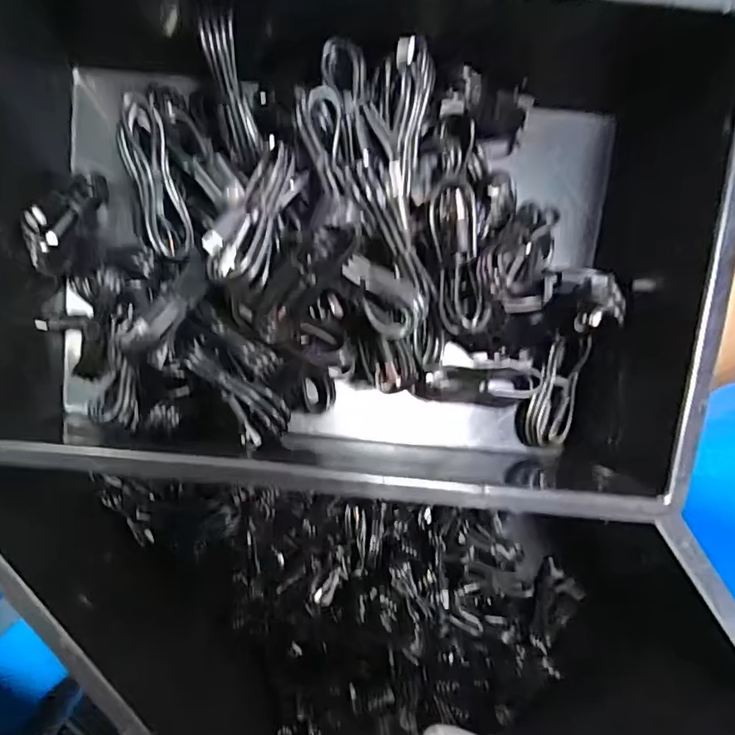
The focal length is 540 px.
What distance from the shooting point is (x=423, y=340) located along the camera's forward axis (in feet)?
1.020

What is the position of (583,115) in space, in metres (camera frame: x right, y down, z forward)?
(0.121, -0.145, 0.367)

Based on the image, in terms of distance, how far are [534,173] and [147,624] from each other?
51.1 centimetres

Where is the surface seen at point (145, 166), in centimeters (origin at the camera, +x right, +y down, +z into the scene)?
(-11.8, -10.2, 28.0)

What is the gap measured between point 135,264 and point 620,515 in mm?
285

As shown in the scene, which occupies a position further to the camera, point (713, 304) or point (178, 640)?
point (178, 640)

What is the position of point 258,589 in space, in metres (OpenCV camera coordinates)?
(-0.123, 0.244, 0.550)

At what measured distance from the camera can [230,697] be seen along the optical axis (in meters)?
0.501

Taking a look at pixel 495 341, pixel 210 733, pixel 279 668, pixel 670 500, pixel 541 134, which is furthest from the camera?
pixel 279 668

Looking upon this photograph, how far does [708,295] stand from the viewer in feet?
0.935

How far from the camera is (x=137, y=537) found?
501 mm

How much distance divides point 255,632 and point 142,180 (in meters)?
0.459

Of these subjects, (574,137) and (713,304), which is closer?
(713,304)

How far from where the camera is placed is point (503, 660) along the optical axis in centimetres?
55.3

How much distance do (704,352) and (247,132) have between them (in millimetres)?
250

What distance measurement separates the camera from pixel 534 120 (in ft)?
1.229

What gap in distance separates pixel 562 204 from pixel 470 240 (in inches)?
4.73

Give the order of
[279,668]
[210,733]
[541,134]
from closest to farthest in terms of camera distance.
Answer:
[541,134]
[210,733]
[279,668]

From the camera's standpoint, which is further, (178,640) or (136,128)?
(178,640)

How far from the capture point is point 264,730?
19.73 inches

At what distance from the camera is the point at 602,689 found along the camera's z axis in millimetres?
515

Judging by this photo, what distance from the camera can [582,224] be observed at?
374 millimetres

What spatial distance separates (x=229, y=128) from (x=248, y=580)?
0.441 m
